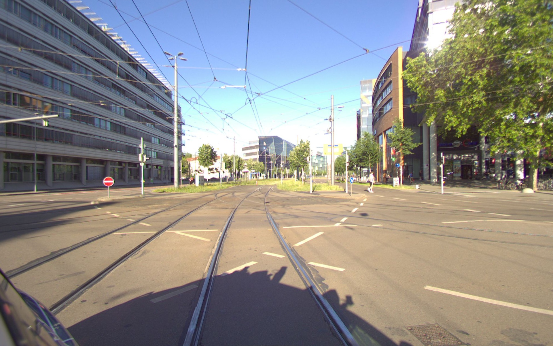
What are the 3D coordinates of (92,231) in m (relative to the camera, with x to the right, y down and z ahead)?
(-5.40, 1.74, 8.66)

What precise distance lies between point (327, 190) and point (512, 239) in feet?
72.3

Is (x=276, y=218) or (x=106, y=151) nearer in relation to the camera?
(x=276, y=218)

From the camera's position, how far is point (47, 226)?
9.52 m

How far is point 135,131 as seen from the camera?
2203 inches

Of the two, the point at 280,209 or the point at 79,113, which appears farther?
the point at 79,113

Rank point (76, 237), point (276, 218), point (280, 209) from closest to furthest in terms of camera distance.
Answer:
point (76, 237) < point (276, 218) < point (280, 209)

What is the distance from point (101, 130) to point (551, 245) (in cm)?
5151

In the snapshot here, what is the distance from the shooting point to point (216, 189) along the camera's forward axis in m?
40.9

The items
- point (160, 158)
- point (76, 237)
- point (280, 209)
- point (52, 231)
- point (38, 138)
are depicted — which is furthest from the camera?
point (160, 158)

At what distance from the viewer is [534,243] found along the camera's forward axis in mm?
6657

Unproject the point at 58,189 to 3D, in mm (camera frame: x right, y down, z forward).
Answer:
(-27520, 2163, 36967)

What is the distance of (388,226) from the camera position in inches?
353

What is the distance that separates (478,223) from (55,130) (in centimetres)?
4387

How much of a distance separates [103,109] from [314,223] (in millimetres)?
46658

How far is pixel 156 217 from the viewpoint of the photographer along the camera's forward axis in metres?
11.7

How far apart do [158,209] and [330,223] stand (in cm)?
928

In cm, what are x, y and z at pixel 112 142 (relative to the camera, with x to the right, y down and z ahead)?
(-2677, -481, 4827)

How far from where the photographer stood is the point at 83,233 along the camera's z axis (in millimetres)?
8238

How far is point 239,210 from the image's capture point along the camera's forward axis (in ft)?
47.3

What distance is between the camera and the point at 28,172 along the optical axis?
3914 centimetres

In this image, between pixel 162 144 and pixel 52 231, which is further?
pixel 162 144

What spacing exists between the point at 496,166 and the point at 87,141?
6726 centimetres
